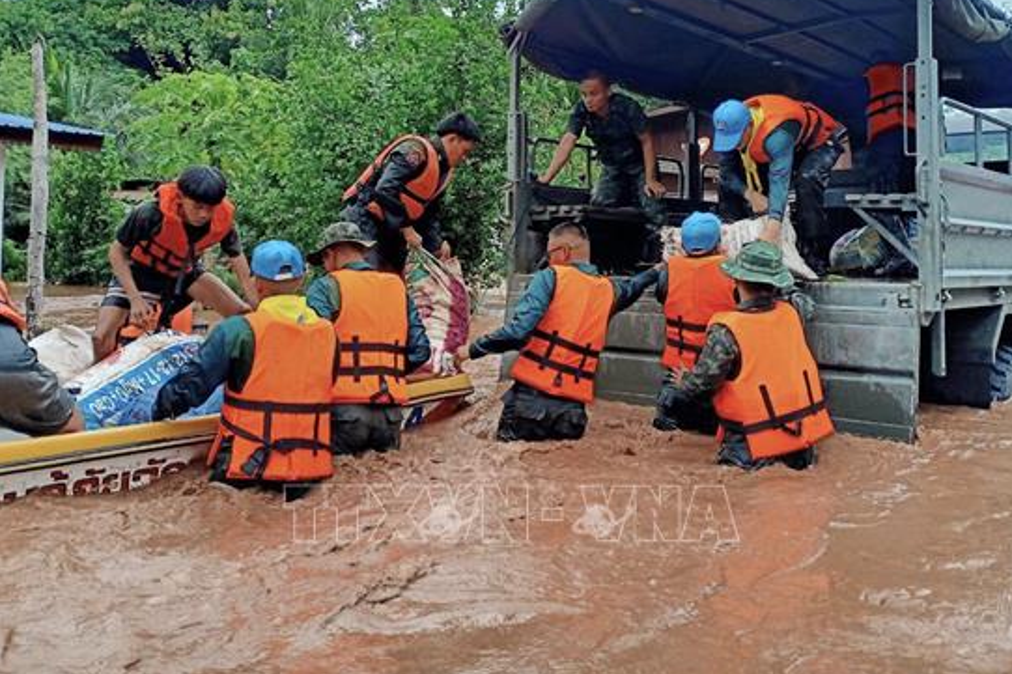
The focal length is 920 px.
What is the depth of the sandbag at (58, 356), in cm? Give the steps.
Edges: (50, 328), (82, 372)
Actual size ≈ 26.4 cm
Size in pixels = √((82 - 50)² + (372 - 328)²) = 54 px
Depth = focal length · actual size / size in pixels = 920 · 26.4 / 54 = 449.8 cm
